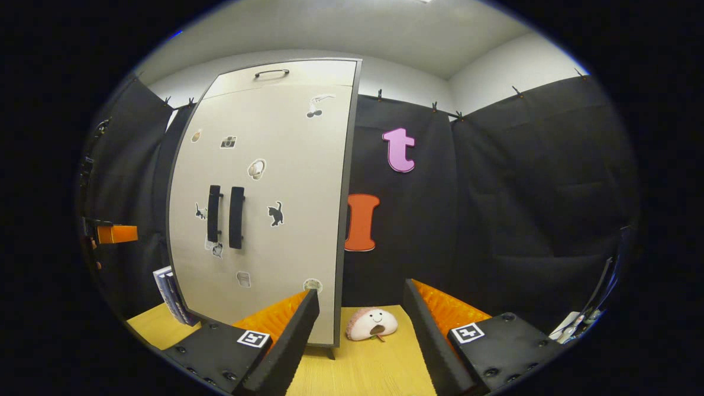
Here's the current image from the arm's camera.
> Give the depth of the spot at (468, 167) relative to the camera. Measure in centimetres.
Around 95.3 centimetres.
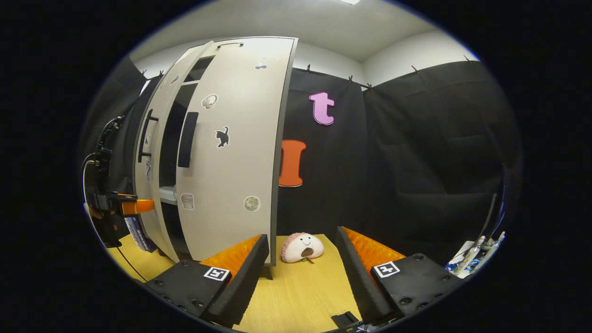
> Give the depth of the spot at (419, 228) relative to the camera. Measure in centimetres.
Around 62.3 centimetres.
